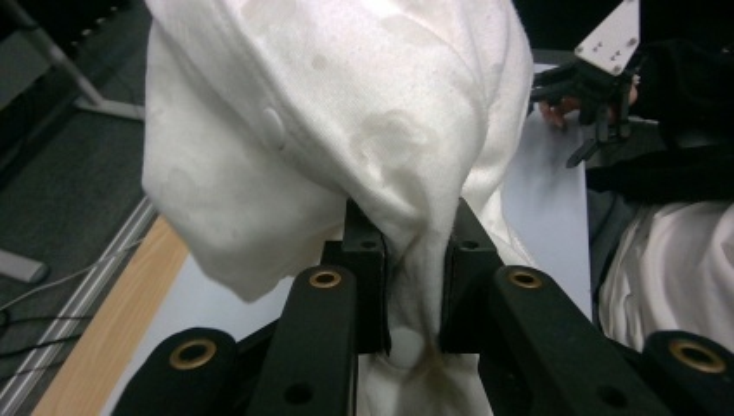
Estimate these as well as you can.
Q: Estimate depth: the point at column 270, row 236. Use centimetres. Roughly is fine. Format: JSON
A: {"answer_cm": 13}
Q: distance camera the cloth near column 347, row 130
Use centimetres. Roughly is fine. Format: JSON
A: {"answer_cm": 9}
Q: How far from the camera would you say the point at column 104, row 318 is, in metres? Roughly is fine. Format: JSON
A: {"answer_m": 0.49}
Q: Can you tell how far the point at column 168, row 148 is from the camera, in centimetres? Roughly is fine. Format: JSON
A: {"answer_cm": 12}
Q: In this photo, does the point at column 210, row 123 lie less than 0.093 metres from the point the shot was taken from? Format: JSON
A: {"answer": false}
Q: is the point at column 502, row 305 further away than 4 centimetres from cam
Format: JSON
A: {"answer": true}
